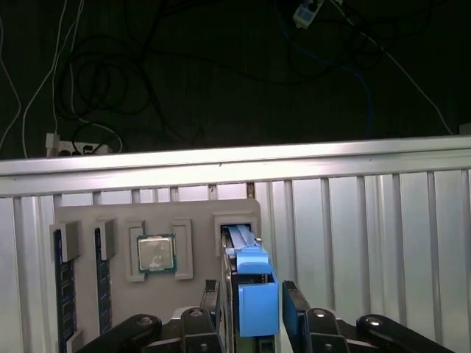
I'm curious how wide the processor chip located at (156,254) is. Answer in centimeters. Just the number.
3.5
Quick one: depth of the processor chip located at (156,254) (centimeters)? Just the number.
28.1
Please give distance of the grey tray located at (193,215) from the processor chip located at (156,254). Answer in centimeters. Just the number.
5.1
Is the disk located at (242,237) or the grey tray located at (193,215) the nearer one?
disk
